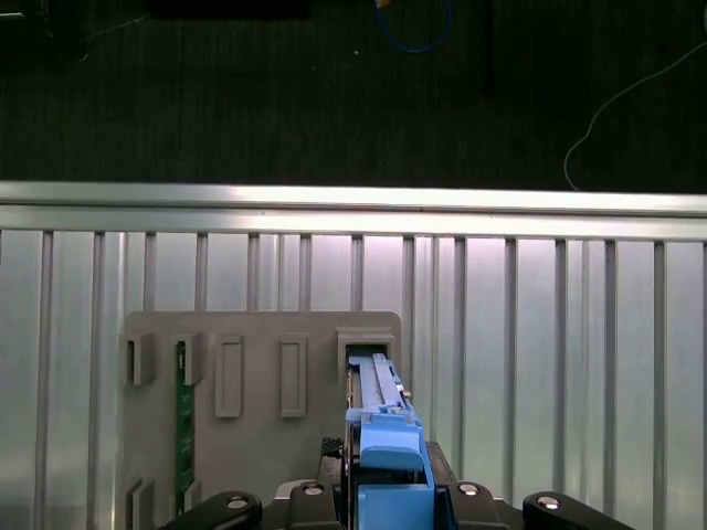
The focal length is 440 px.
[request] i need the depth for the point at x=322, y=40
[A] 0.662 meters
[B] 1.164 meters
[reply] B
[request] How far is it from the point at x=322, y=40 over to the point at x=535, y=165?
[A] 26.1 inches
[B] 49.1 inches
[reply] A
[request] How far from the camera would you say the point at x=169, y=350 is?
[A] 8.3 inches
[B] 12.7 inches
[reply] B
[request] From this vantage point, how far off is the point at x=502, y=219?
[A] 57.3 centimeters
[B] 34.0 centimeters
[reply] B
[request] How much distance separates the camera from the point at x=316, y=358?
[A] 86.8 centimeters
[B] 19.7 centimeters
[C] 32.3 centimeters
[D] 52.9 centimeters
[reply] C
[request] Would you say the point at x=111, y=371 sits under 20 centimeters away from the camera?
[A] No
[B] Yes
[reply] A
